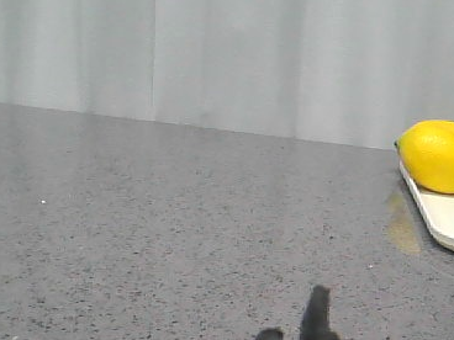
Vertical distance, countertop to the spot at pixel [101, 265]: 0.0 inches.
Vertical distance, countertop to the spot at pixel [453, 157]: 1.6 inches.
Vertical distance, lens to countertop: 6.4 inches.
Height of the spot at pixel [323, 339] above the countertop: 4.2 inches.
